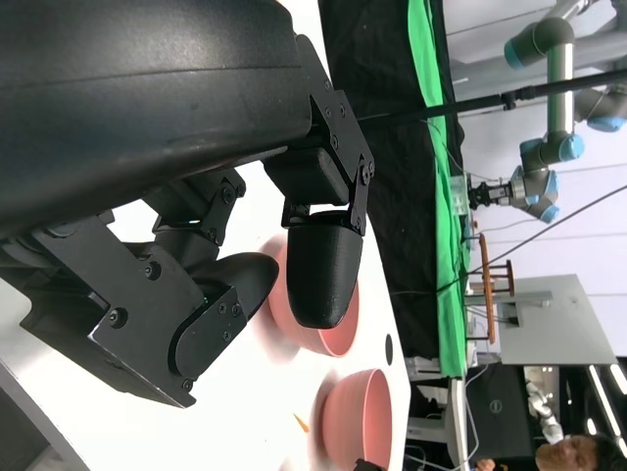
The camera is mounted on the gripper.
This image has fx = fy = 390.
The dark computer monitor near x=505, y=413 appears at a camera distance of 4.8 feet.
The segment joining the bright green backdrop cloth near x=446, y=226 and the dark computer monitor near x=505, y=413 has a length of 2.9 feet.
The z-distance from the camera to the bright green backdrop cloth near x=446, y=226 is 3.4 feet.
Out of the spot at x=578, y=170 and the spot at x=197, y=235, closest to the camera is the spot at x=197, y=235.
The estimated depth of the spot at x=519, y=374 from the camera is 5.0 feet.
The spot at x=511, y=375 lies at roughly 5.0 feet from the camera.
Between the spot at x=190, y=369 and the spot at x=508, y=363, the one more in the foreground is the spot at x=190, y=369.
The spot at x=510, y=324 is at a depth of 5.5 feet.
